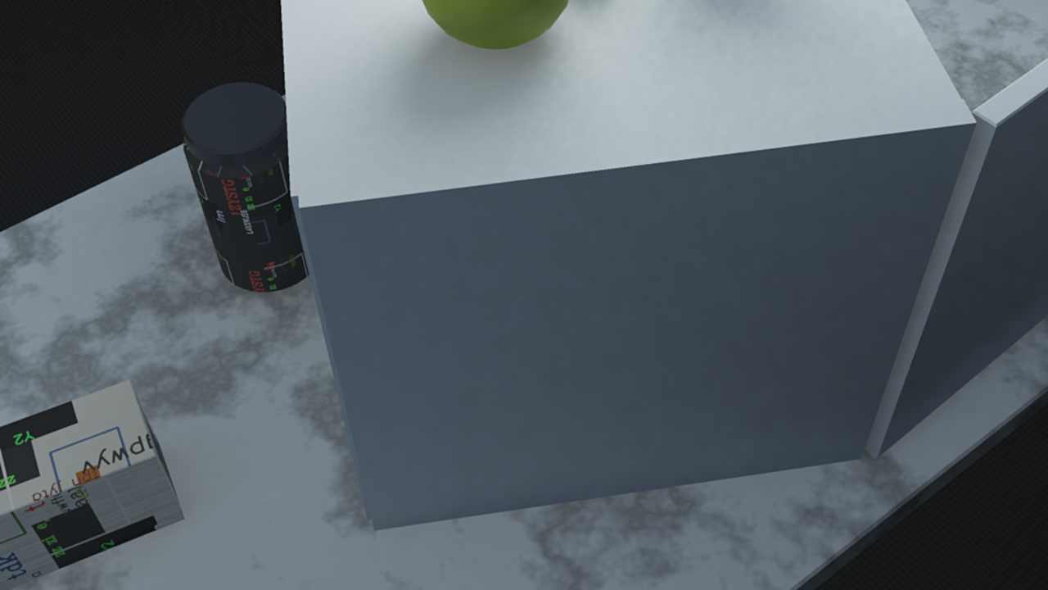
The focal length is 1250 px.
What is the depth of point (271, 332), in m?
0.881
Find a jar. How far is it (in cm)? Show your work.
Location: (246, 183)
Edges: (229, 83), (257, 291)
Apparent span = sqrt((257 - 229)**2 + (291 - 83)**2) = 210 px
Physical span ~ 15.0 cm
Distance from the camera = focal length * physical span / apparent span = 1250 * 15.0 / 210 = 89.3 cm
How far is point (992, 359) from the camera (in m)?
0.843
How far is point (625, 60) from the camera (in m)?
0.615
